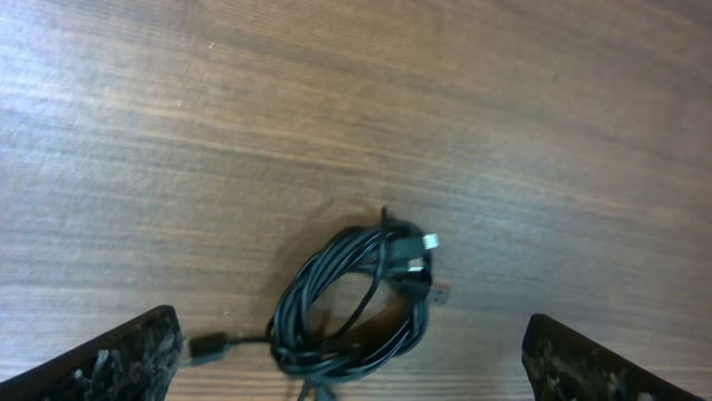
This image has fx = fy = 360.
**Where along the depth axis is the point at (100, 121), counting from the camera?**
172 mm

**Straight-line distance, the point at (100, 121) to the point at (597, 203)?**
318 mm

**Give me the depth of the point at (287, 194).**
201 mm

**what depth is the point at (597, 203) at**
264 mm

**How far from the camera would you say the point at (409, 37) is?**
209 mm

